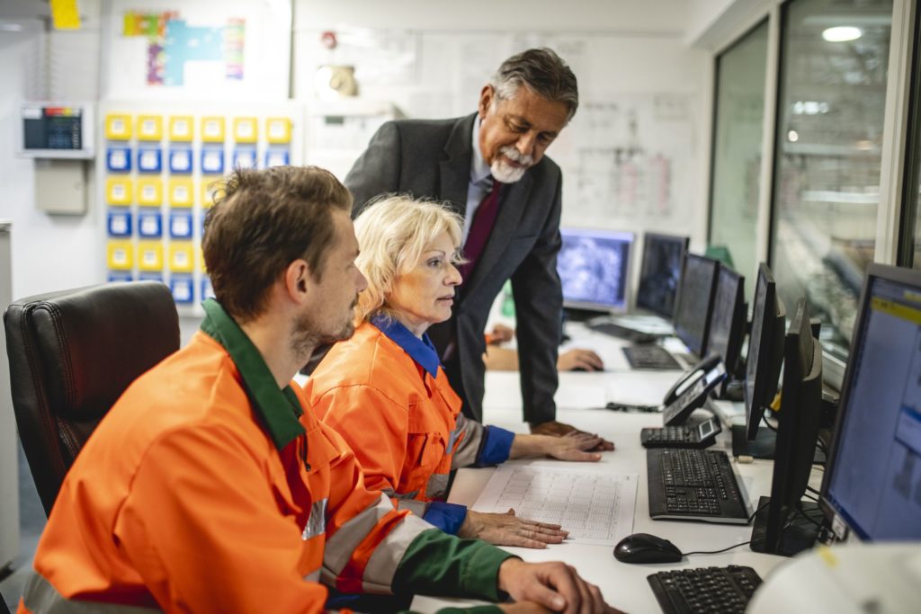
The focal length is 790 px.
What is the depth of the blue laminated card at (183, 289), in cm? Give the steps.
Edge pixels: (181, 274), (181, 304)
Real span across the view ≈ 16.3 cm
Span in pixels = 304 − 274 = 30 px
Distance from the camera = focal length × real span / span in pixels = 790 × 16.3 / 30 = 429.2 cm
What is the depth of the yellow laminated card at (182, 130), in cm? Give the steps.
Edge pixels: (181, 115), (181, 142)
Real span across the view ≈ 13.9 cm
Span in pixels = 142 − 115 = 27 px
Distance from the camera = focal length × real span / span in pixels = 790 × 13.9 / 27 = 406.7 cm
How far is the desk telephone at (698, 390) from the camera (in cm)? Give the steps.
Edge pixels: (663, 420), (724, 363)
Real span across the view ≈ 21.8 cm
Span in pixels = √((724 − 663)² + (420 − 363)²) = 83 px
Distance from the camera = focal length × real span / span in pixels = 790 × 21.8 / 83 = 207.5 cm
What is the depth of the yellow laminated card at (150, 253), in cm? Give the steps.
Edge pixels: (150, 240), (150, 271)
Real span across the view ≈ 16.5 cm
Span in pixels = 271 − 240 = 31 px
Distance from the camera = focal length × real span / span in pixels = 790 × 16.5 / 31 = 420.5 cm
